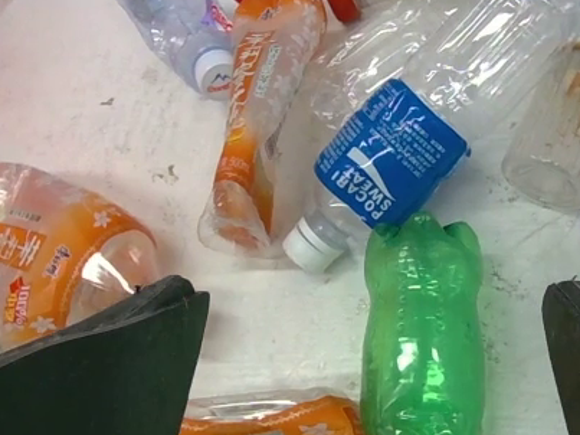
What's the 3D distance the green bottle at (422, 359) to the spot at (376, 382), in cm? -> Straight line: 2.4 cm.
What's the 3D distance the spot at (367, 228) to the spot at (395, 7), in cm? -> Straight line: 16.7 cm.
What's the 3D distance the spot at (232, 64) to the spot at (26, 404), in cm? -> Straight line: 36.7 cm.
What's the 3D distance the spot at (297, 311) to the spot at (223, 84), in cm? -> Straight line: 16.4 cm.
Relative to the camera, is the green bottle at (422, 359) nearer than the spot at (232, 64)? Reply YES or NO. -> YES.
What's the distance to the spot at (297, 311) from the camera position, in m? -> About 0.375 m from the camera.
